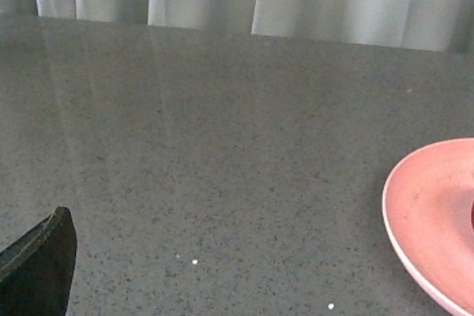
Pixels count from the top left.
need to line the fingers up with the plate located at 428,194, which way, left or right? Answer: Right.
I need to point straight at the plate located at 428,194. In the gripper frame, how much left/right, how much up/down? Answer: Right: 153 mm, down: 219 mm.
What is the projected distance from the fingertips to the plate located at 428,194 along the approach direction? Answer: Around 290 mm.
